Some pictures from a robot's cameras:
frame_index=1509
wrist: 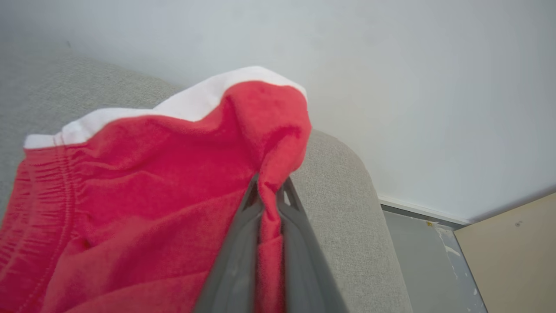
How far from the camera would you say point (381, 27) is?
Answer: 31.5 cm.
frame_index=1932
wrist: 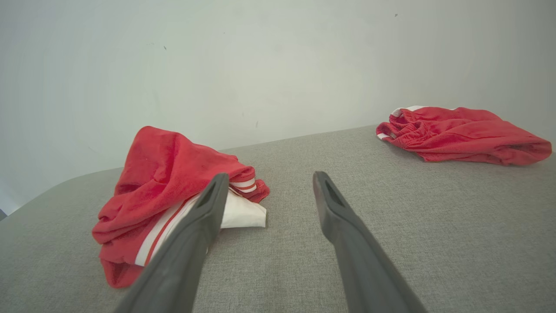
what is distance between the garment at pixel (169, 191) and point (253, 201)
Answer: 10.6 cm.
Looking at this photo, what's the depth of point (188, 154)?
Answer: 22.1 cm.
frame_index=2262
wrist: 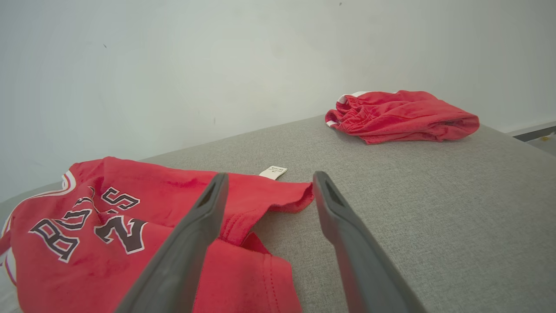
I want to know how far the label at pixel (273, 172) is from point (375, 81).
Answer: 48.2 cm.
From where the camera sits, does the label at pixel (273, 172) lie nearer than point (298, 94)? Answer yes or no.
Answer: Yes.
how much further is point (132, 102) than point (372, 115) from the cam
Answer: 25.4 cm.
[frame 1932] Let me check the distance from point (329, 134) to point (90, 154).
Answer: 80.7 cm.
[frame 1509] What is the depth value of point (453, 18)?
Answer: 30.0 cm.
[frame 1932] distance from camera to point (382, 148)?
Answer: 34.5 cm.
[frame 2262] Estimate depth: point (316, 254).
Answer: 18.5 cm.
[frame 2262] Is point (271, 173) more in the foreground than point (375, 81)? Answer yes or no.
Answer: Yes.
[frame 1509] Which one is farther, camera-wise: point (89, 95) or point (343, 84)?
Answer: Point (343, 84).
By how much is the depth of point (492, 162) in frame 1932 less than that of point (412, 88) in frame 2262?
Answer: 34.1 cm.
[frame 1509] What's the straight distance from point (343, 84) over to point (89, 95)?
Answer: 36.6 cm.
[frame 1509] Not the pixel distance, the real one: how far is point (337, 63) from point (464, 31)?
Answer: 19.8 cm.
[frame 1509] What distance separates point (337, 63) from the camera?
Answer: 35.7 cm.
